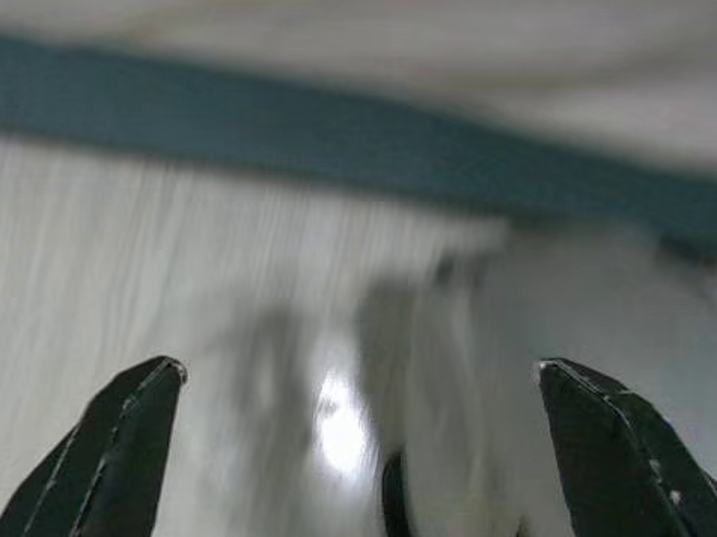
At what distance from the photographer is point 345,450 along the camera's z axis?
467 mm

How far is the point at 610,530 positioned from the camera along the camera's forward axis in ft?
0.291

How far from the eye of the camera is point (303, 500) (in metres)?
0.457

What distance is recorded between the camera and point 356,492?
1.519ft

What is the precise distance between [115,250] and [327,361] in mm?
186

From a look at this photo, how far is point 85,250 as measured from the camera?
459 millimetres

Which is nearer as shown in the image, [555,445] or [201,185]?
[555,445]

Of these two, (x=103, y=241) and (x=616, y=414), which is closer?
(x=616, y=414)

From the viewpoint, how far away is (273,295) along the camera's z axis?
0.475m

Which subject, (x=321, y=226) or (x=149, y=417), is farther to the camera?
(x=321, y=226)

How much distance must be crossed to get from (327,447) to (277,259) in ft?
0.492

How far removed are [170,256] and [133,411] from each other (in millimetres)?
401

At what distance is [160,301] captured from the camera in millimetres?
462

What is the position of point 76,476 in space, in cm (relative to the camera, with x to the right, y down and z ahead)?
(-3.5, 2.6, 7.2)

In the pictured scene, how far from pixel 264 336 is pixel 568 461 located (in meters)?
0.383

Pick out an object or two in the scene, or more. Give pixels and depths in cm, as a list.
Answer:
- floor [11,364]: 44.0 cm

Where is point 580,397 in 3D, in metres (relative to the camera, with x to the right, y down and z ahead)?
(0.036, 0.021, 0.101)

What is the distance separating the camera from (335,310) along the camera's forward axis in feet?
1.571
